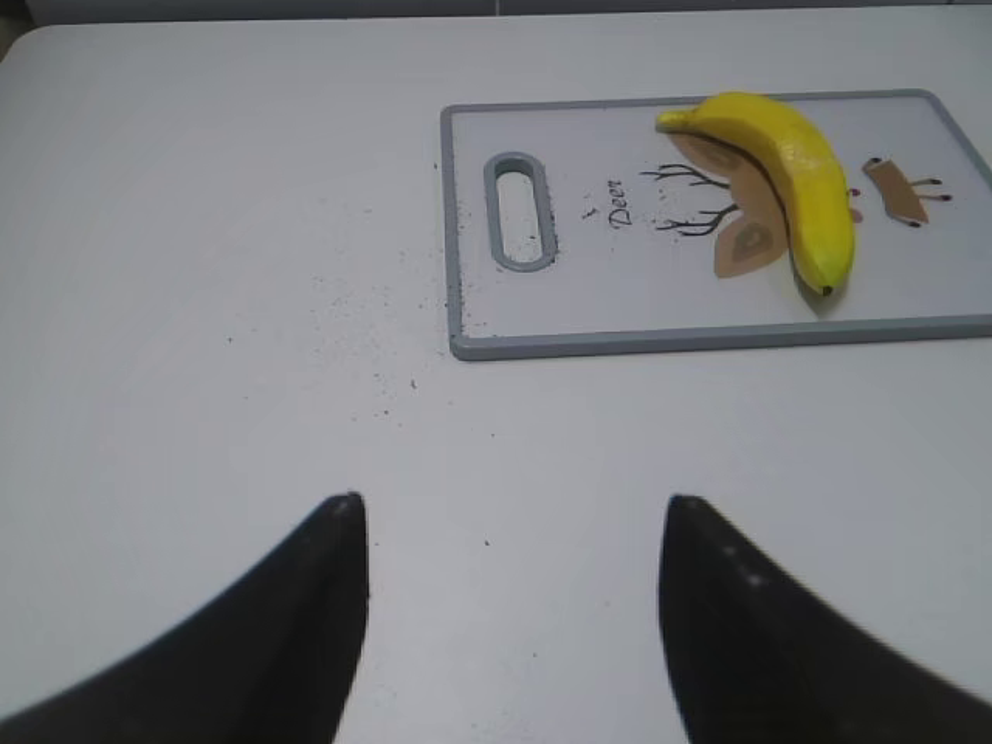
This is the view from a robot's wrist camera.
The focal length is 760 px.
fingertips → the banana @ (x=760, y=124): 44.0 cm
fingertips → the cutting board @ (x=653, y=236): 38.2 cm
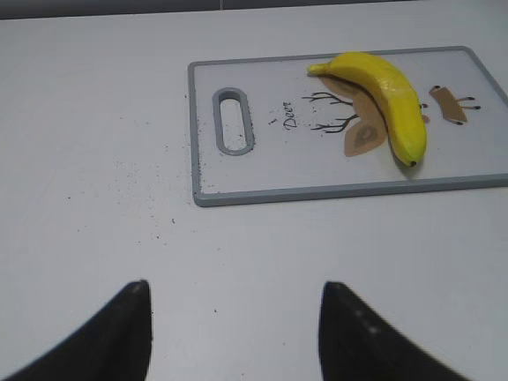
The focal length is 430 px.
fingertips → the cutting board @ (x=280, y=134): 37.4 cm
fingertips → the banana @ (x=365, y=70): 43.2 cm
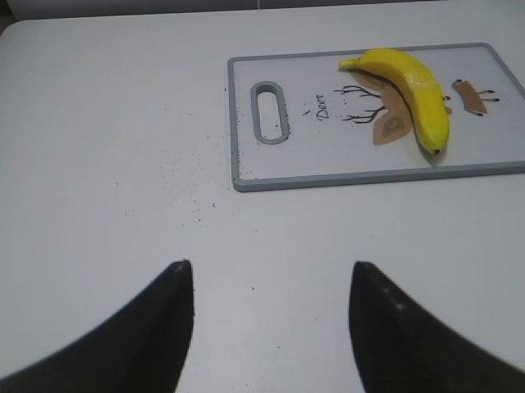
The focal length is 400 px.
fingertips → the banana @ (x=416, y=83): 40.4 cm
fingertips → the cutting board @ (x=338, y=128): 37.3 cm
